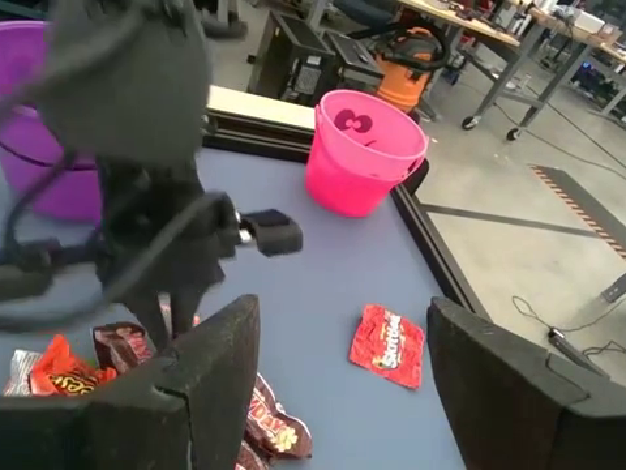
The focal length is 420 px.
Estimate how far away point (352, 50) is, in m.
2.29
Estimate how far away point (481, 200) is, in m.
2.70
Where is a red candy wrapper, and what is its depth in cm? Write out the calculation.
Location: (386, 350)
Edges: (357, 329), (421, 360)
Span in the image = √((421 - 357)² + (360 - 329)²) = 71 px
True span ≈ 7.2 cm
Distance from the camera = focal length · true span / span in the image = 420 · 7.2 / 71 = 42.6 cm
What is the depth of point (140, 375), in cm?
6.3
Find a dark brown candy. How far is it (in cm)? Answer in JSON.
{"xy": [279, 436], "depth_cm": 30.7}
